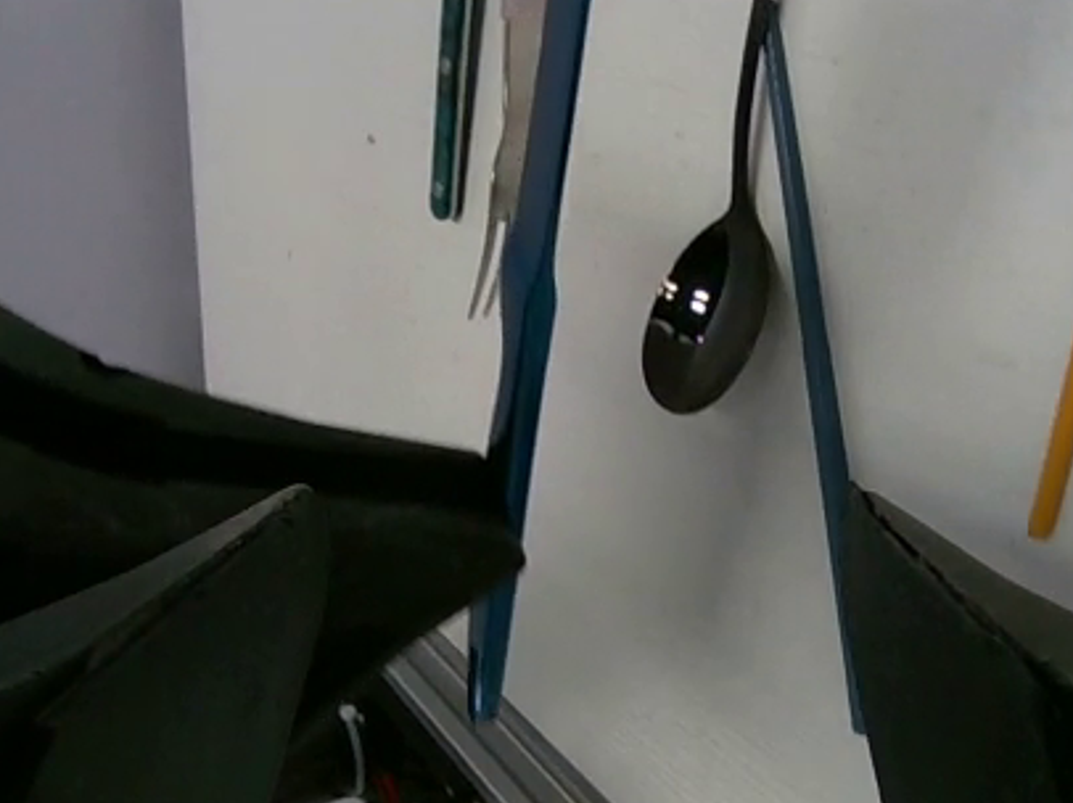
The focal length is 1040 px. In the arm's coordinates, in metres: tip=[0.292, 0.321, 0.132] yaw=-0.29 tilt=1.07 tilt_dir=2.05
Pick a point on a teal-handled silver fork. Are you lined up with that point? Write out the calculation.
Teal-handled silver fork: pixel (466, 40)
Where the gripper would land if lowered vertically: (1031, 409)
Error right in the picture: about -0.215 m
Error up in the picture: about 0.094 m
Picture right, in the arm's axes = (cos(yaw), sin(yaw)) = (cos(-0.29), sin(-0.29)) = (0.958, -0.286)
Picture up, in the arm's axes = (-sin(yaw), cos(yaw)) = (0.286, 0.958)
Move = error right * picture right + error up * picture up = -0.215 * (0.958, -0.286) + 0.094 * (0.286, 0.958) = (-0.179, 0.152) m
Target = tip + move = (0.292, 0.321) + (-0.179, 0.152) = (0.113, 0.473) m
Distance to move = sqrt((-0.179)^2 + 0.152^2) = 0.235 m
Lined up (within 0.02 m)? 0.235 >= 0.02, so no
